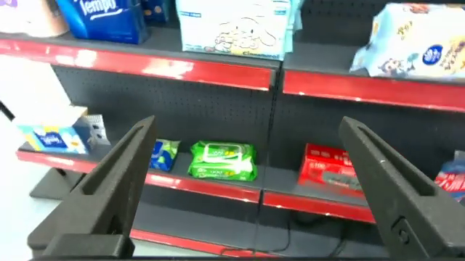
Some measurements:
How long is the green wipes pack physically? (Unit: cm) Format: JSON
Answer: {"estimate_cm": 18.4}
How wide does the hand have to open to take the green wipes pack? (Unit: cm) Format: JSON
Answer: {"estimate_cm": 11.3}
I want to know how far the red box is from the camera. (Unit: cm) Format: JSON
Answer: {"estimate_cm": 66.4}
Depth estimate for the green wipes pack, please. (Unit: cm) Format: JSON
Answer: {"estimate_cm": 70.6}
